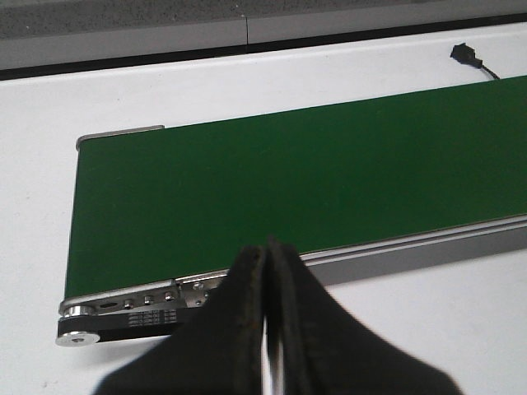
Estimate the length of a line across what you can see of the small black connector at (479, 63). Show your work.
True span: about 6.5 cm
Edge pixels: (454, 47), (497, 75)
Span in pixels = sqrt((497 - 454)^2 + (75 - 47)^2) = 51 px
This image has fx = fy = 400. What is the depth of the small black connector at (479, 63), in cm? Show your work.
Depth = focal length * true span / span in pixels = 400 * 6.5 / 51 = 51.0 cm
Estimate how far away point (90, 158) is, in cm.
35.6
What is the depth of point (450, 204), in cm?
32.5
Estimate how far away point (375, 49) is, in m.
0.551
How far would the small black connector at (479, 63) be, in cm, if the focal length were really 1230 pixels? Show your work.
Depth = focal length * true span / span in pixels = 1230 * 6.5 / 51 = 156.8 cm
